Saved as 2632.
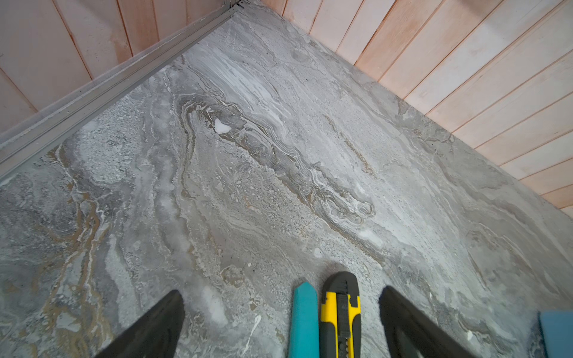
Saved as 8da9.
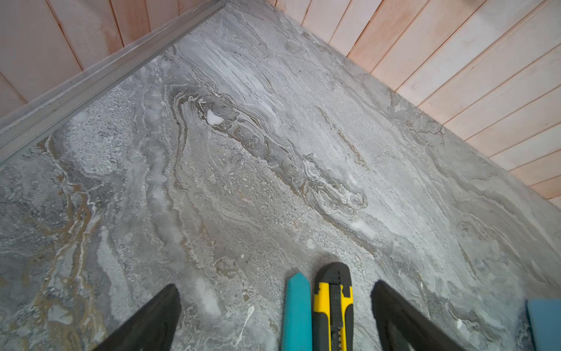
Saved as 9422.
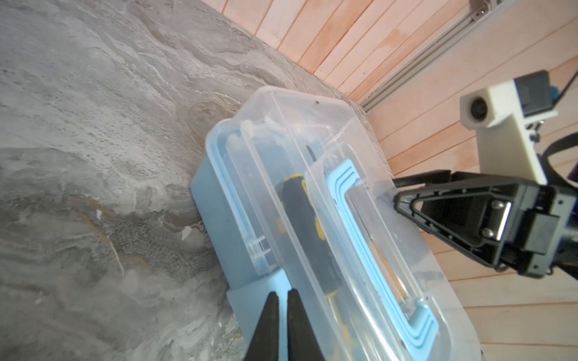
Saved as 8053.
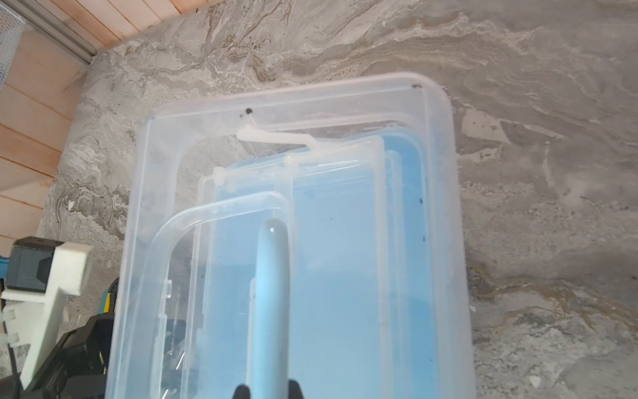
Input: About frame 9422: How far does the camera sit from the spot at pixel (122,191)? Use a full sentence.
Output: From where the picture was taken, the spot at pixel (122,191) is about 16.6 cm away.
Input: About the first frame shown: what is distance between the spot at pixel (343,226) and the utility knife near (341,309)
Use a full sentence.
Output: The real-world distance between the spot at pixel (343,226) and the utility knife near (341,309) is approximately 8.9 cm.
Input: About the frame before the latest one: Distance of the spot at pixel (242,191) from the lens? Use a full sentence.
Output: The distance between the lens and the spot at pixel (242,191) is 14.2 cm.
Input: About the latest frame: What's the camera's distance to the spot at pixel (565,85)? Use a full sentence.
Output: Relative to the camera, the spot at pixel (565,85) sits at a depth of 25.5 cm.
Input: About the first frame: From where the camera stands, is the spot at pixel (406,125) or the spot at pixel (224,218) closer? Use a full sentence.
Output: In the depth comparison of the spot at pixel (406,125) and the spot at pixel (224,218), the closer one is the spot at pixel (224,218).
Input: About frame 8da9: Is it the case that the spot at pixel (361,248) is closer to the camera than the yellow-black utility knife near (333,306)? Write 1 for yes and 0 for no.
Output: 0
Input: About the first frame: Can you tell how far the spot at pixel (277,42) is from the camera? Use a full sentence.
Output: The camera is separated from the spot at pixel (277,42) by 36.7 cm.
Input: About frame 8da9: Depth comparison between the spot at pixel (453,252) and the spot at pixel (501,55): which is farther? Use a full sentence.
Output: Between the spot at pixel (453,252) and the spot at pixel (501,55), the object deeper in the scene is the spot at pixel (501,55).
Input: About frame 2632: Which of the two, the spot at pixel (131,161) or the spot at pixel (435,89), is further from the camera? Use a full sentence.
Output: From the camera's viewpoint, the farther of the spot at pixel (131,161) and the spot at pixel (435,89) is the spot at pixel (435,89).
